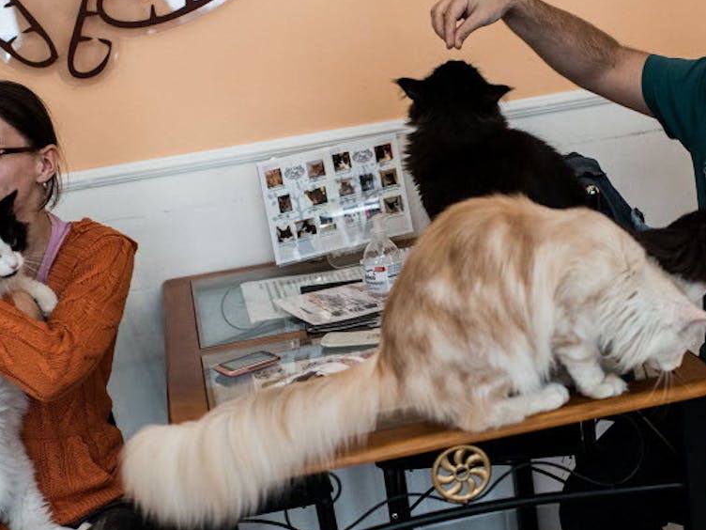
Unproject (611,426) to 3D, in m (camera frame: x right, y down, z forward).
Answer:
(0.50, 0.31, 1.98)

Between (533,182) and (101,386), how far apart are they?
883 millimetres

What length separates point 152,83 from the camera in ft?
7.88

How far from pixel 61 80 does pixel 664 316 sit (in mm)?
1561

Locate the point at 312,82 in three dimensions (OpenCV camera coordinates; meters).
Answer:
(-0.09, -0.43, 2.45)

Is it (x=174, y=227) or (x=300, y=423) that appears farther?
(x=174, y=227)

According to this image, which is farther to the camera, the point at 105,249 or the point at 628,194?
the point at 628,194

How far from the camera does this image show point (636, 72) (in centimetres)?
211

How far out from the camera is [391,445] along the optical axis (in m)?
1.39

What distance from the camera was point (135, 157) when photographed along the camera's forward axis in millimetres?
2433

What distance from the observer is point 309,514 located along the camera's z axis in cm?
265

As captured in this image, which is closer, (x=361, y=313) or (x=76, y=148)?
(x=361, y=313)

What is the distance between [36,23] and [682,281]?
1.59m

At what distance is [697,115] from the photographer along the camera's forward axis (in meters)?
1.98

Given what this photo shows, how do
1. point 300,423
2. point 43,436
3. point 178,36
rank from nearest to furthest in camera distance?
point 300,423, point 43,436, point 178,36

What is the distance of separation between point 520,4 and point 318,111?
0.61 meters

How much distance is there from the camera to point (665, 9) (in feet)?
8.29

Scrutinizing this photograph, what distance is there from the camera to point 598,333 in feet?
4.46

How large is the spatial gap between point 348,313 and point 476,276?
1.91ft

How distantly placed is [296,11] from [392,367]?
1.24m

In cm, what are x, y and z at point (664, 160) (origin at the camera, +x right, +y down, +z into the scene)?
(79, -27, 261)

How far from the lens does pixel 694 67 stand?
2.02m

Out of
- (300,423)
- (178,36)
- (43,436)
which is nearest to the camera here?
(300,423)
